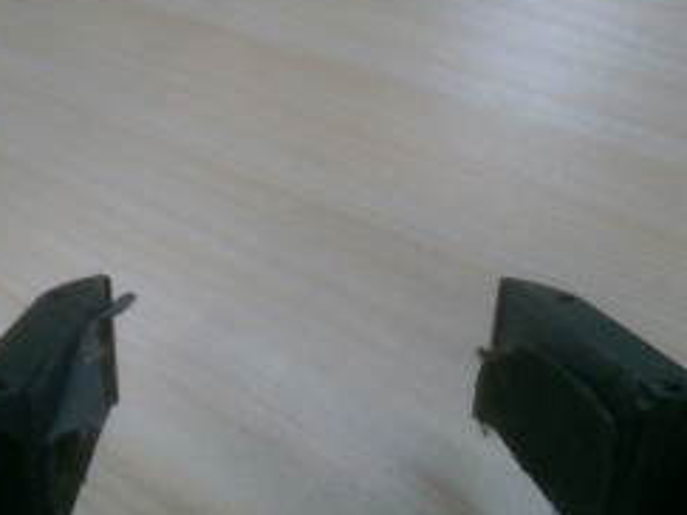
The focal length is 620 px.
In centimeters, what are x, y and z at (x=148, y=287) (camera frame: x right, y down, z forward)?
(-4.9, 0.7, 14.8)

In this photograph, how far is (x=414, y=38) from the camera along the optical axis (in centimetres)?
20.5

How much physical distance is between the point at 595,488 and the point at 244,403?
0.075 m

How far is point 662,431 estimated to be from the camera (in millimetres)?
70

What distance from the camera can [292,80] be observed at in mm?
193

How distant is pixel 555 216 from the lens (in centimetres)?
16.4

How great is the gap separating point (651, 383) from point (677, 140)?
0.431ft

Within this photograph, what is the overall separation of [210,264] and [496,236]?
0.071 m

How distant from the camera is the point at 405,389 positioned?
0.136 meters

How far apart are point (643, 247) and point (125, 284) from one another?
0.126m

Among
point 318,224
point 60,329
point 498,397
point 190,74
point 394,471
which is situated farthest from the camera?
point 190,74

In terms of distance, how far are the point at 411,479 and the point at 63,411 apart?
0.076 m

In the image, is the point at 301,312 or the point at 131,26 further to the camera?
the point at 131,26

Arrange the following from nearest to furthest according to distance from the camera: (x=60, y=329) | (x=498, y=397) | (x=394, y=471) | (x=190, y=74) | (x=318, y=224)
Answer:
1. (x=60, y=329)
2. (x=498, y=397)
3. (x=394, y=471)
4. (x=318, y=224)
5. (x=190, y=74)

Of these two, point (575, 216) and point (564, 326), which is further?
point (575, 216)

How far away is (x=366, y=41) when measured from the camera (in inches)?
8.05

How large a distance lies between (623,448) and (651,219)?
107 millimetres

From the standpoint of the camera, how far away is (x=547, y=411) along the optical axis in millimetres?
84

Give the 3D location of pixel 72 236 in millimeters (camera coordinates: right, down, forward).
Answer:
(-73, -6, 156)

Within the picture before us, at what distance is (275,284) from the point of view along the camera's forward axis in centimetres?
15.0

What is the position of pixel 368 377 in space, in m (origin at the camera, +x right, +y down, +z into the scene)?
(0.005, 0.026, 0.137)

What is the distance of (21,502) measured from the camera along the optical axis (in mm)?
62

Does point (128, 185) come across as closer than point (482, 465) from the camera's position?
No
